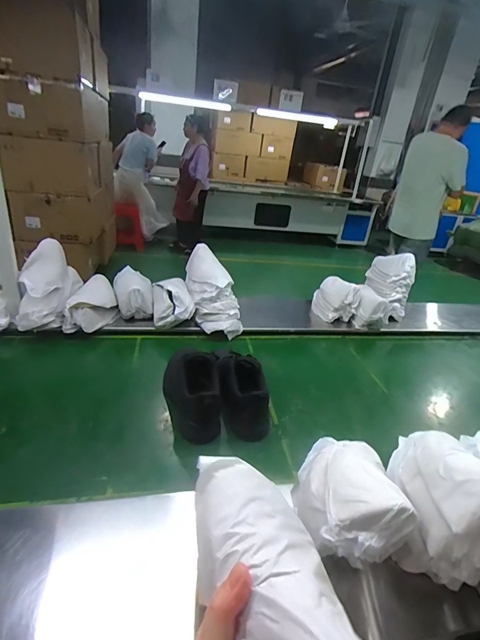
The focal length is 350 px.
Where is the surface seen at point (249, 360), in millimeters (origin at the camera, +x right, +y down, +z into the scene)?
(22, 91, 790)

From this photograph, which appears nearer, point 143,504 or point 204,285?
point 143,504

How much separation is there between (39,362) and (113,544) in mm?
549

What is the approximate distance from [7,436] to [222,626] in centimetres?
60.4

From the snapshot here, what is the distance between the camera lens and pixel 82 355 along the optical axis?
93.9 cm

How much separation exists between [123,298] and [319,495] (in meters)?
0.72

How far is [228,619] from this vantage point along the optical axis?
226 mm

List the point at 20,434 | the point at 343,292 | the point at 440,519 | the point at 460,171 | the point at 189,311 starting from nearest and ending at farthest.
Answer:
the point at 440,519 < the point at 20,434 < the point at 189,311 < the point at 343,292 < the point at 460,171

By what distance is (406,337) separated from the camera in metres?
1.30

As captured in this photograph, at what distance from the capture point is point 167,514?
0.55 metres

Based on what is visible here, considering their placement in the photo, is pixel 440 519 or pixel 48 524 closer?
pixel 440 519

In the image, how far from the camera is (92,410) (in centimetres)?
74.4

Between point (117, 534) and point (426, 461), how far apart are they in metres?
0.46

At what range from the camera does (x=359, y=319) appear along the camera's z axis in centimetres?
122.1

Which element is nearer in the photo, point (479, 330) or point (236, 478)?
point (236, 478)

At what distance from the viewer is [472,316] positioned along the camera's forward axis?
1492 mm

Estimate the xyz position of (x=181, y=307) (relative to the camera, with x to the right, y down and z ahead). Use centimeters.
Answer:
(-16.8, -3.6, 100.0)

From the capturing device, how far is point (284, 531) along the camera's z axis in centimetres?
27.9

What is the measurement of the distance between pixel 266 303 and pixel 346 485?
41.66 inches

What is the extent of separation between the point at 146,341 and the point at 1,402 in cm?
40.0

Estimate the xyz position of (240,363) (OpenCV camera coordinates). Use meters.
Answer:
(0.001, 0.097, 0.779)

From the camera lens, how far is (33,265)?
85.9cm

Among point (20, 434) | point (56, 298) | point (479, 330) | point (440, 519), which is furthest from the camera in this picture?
point (479, 330)
